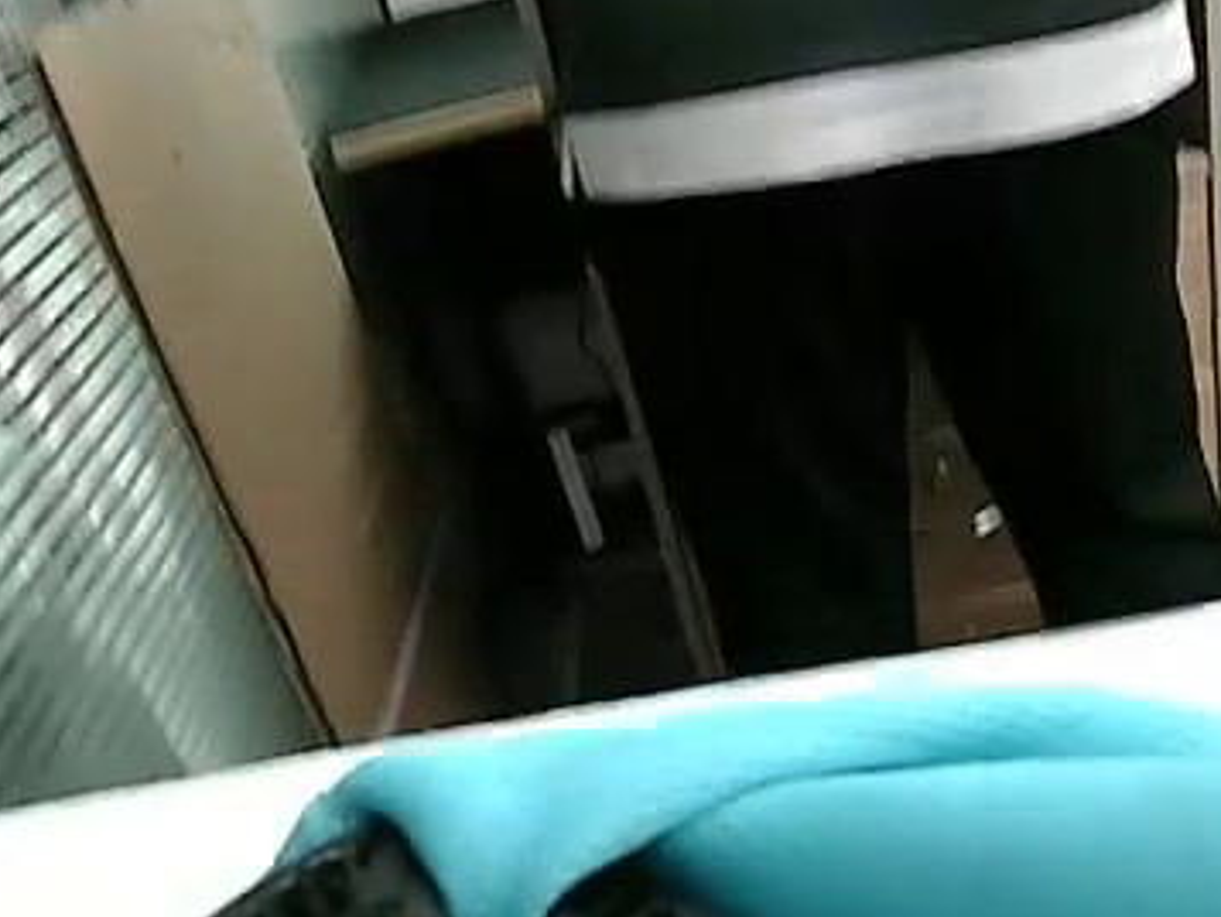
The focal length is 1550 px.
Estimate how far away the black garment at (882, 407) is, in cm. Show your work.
Real span: about 31.3 cm
Edge pixels: (659, 444), (1189, 357)
Span in pixels = sqrt((1189 - 659)^2 + (444 - 357)^2) = 537 px
Distance from the camera = focal length * real span / span in pixels = 1550 * 31.3 / 537 = 90.3 cm
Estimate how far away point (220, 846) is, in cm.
57.0
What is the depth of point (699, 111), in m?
0.777
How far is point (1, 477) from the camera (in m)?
0.860
